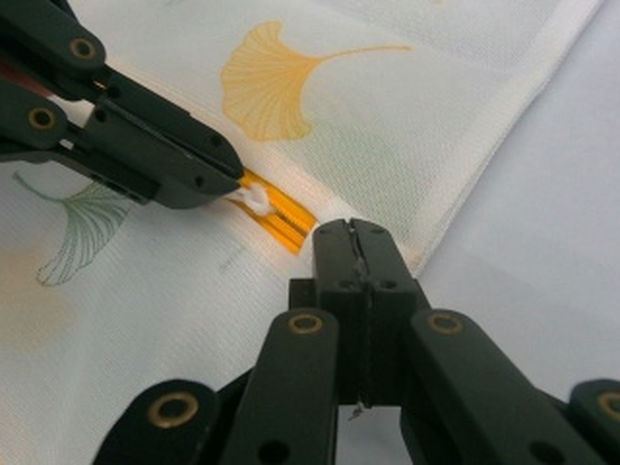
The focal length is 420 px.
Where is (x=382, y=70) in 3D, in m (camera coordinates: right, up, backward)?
(0.023, 0.051, -0.133)

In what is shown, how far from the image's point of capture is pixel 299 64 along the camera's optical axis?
0.14m

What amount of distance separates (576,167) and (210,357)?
11.2cm

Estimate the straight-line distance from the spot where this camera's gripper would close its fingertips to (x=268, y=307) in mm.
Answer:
25

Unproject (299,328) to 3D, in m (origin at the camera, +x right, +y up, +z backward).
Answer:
(-0.002, -0.014, -0.063)

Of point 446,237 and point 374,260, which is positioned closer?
point 374,260

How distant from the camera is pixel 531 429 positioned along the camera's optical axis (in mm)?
46

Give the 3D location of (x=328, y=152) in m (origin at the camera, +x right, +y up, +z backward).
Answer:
(0.006, 0.024, -0.126)

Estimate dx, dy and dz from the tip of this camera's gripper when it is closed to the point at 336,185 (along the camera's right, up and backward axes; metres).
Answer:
(-0.002, 0.020, -0.010)

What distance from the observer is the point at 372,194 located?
119 millimetres

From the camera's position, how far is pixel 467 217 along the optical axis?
0.11 m

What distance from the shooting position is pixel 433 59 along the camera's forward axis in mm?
131

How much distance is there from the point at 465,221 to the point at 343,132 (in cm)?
4.4

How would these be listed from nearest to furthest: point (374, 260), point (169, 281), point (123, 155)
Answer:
point (374, 260) → point (123, 155) → point (169, 281)

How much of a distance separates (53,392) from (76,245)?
0.04 m

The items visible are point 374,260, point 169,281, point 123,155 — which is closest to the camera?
point 374,260

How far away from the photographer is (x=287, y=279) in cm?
11.4

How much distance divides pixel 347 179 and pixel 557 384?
7.3 centimetres

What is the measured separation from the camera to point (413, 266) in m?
0.11

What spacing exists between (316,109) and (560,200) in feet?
0.24

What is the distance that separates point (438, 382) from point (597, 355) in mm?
67

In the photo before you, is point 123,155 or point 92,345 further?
point 92,345

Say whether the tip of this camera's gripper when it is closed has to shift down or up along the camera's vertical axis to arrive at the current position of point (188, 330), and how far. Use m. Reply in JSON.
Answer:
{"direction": "down", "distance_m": 0.021}

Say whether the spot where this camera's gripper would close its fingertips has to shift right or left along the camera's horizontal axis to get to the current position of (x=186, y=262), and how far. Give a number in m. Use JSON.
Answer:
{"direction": "left", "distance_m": 0.046}

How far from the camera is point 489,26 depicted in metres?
0.13

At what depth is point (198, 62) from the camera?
15.0 cm

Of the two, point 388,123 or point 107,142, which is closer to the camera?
point 107,142
